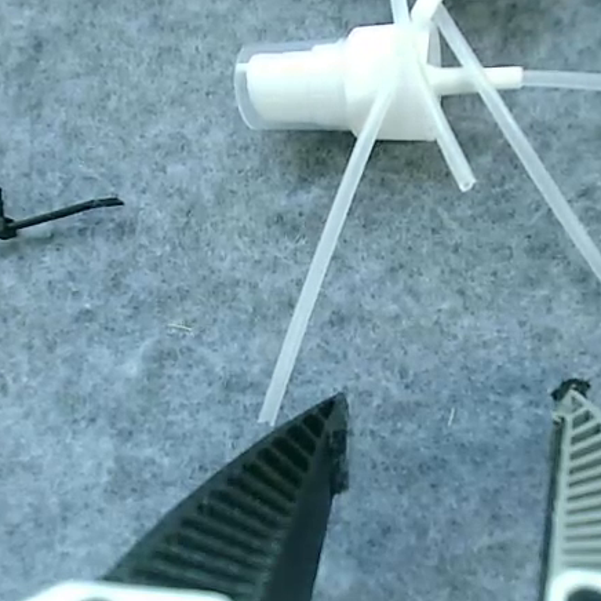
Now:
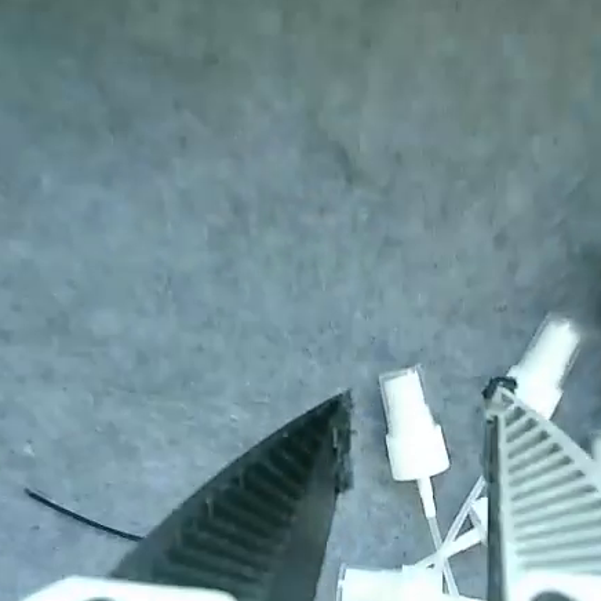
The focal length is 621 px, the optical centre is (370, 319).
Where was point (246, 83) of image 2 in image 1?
out of view
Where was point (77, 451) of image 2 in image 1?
out of view
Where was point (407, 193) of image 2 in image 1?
out of view
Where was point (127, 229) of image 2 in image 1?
out of view
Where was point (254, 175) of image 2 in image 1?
out of view
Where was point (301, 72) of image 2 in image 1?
out of view
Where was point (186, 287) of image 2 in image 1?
out of view
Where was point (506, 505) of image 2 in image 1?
on the gripper
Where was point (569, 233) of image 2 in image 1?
out of view
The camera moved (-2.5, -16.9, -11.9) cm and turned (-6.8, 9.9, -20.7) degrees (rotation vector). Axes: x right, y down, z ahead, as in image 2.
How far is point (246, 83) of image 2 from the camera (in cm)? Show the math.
Match in image 1: out of view, so can't triangulate
Depth by eye: about 24.9 cm
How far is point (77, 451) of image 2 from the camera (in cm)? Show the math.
Match in image 1: out of view, so can't triangulate
Depth by eye: about 26.0 cm
